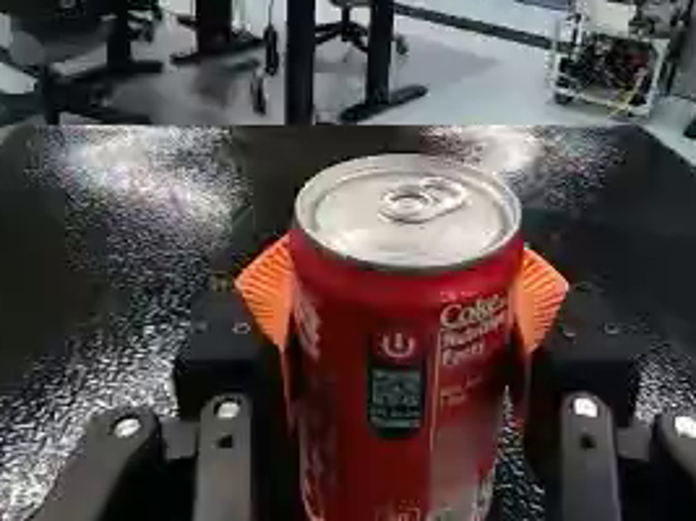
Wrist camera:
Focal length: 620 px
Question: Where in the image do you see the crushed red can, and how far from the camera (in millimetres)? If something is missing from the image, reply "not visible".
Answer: not visible

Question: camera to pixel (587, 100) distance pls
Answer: 2752 mm.

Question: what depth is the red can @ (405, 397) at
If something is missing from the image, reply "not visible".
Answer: 154 mm.

